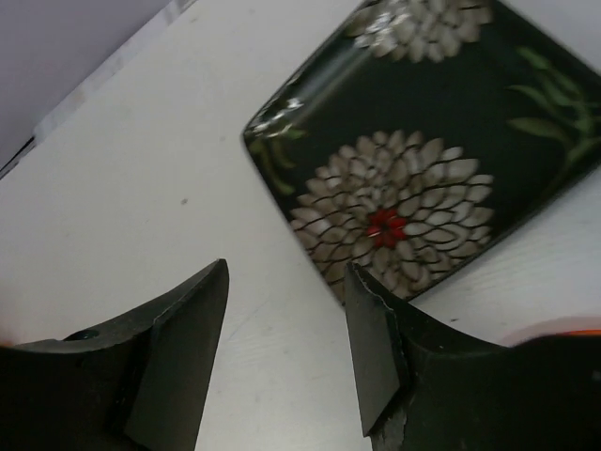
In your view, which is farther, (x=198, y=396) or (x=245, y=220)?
(x=245, y=220)

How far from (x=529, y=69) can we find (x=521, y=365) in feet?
0.767

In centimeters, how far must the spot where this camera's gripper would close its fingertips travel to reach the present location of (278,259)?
15.3

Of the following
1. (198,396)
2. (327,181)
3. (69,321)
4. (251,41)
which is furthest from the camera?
(69,321)

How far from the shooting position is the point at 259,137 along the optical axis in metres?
0.302

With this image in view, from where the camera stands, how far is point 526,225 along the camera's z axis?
21.8 centimetres

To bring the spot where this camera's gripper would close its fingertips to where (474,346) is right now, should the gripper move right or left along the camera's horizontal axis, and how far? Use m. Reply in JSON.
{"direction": "right", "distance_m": 0.040}

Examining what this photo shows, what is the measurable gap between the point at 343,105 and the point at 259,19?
0.151m

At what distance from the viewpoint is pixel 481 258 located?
22.7 centimetres

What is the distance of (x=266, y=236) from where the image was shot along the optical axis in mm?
311

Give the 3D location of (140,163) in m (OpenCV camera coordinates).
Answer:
(-0.181, -0.077, 0.413)

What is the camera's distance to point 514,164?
0.703 ft

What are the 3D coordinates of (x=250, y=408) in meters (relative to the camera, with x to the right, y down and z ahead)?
(-0.041, 0.143, 0.295)

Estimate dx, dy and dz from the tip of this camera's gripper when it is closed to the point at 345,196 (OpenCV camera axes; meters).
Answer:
(0.039, -0.042, 0.120)

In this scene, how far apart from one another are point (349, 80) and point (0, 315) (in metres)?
0.578

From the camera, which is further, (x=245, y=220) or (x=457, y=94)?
(x=245, y=220)

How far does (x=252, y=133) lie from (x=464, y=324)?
21.2cm

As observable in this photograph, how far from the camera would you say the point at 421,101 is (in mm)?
252

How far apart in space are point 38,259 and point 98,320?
0.544 ft

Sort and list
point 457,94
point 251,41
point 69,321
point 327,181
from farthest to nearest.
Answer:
point 69,321 → point 251,41 → point 327,181 → point 457,94

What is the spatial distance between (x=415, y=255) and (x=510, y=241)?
0.184 feet

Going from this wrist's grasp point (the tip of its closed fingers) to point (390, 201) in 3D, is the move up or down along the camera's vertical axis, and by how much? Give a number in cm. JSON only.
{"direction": "up", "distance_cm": 3.7}

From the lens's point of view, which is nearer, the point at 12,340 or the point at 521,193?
the point at 521,193

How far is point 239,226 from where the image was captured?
327 mm

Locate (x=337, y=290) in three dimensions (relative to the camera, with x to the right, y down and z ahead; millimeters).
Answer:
(25, 40, 247)

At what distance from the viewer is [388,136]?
262 mm

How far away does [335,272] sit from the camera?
0.829 ft
